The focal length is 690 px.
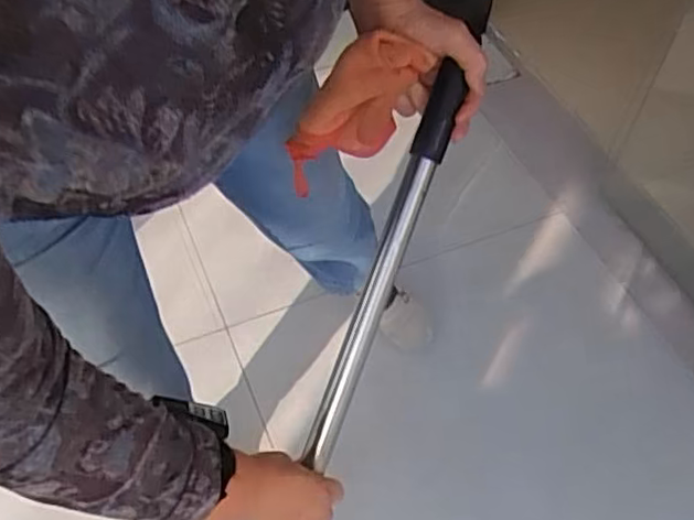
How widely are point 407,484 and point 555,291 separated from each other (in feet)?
1.811

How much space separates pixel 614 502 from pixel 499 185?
0.737 metres

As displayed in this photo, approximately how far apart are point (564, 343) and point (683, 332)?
25.8 cm

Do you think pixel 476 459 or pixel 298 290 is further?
pixel 298 290

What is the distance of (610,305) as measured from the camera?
4.889ft

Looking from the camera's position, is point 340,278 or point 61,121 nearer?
point 61,121

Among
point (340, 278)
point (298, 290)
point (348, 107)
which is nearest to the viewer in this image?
point (348, 107)

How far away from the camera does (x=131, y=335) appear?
68.0 centimetres

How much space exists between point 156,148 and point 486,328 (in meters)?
1.177

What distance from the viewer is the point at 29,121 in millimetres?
246

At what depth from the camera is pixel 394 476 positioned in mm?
1215

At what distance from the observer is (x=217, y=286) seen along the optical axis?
1.471 m

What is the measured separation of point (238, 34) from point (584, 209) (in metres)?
1.440

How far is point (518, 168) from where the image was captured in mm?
1661

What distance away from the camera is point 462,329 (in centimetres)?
138.4

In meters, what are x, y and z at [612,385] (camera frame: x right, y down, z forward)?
(0.534, 0.252, 1.376)

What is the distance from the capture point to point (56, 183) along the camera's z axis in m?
0.251

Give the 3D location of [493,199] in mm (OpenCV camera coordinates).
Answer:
(340, -139, 1590)

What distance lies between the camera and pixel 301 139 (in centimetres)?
65.8

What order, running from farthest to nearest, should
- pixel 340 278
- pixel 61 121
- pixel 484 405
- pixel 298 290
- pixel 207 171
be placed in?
pixel 298 290 > pixel 484 405 > pixel 340 278 > pixel 207 171 > pixel 61 121

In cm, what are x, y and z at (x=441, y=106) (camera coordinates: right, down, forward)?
(8.3, -13.4, 60.2)

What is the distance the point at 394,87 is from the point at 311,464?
342 millimetres

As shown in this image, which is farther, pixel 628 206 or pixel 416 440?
pixel 628 206
